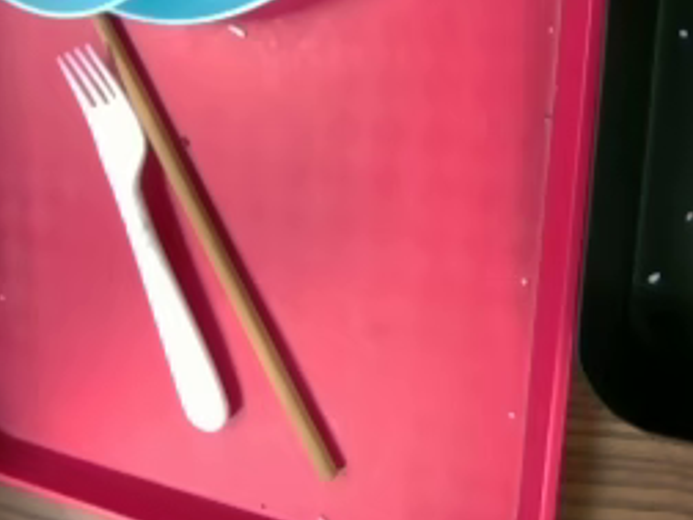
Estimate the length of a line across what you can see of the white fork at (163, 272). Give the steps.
Actual size ≈ 16.1 cm
Edges: (82, 47), (219, 428)
Size in the image = √((219 − 82)² + (428 − 47)²) = 405 px
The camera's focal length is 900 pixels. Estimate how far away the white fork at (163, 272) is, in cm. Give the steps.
Distance = focal length × actual size ÷ size in the image = 900 × 16.1 ÷ 405 = 35.8 cm
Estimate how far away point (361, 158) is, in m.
0.316
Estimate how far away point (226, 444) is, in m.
0.365
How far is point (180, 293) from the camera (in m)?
0.353
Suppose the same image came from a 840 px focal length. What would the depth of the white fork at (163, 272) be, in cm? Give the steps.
Distance = focal length × actual size ÷ size in the image = 840 × 16.1 ÷ 405 = 33.4 cm
